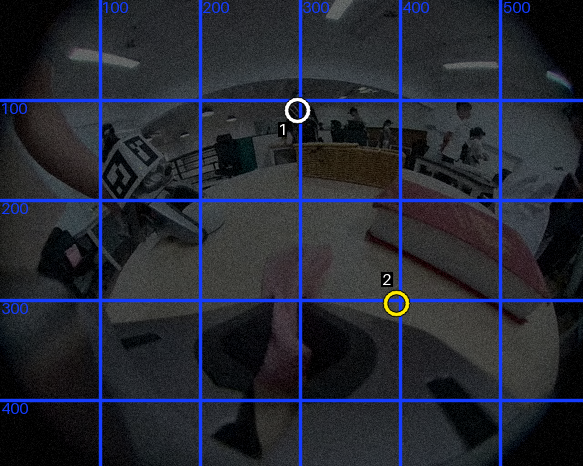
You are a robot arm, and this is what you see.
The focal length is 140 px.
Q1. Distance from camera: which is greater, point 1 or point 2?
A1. point 1

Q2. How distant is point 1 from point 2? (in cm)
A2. approximately 222.3 cm

